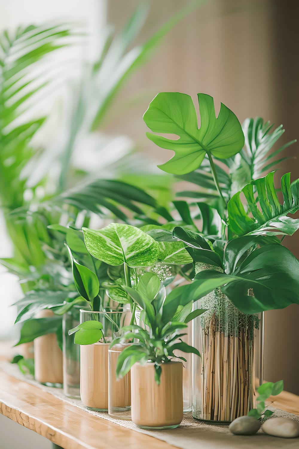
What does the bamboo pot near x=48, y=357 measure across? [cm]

5.2 centimetres wide.

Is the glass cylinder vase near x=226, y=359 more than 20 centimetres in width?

Nope

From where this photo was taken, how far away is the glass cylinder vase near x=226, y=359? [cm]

Somewhere near 109.3 centimetres.

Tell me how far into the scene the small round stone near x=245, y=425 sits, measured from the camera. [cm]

It's about 105.5 centimetres away.

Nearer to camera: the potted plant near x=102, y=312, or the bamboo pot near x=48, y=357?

The potted plant is closest.

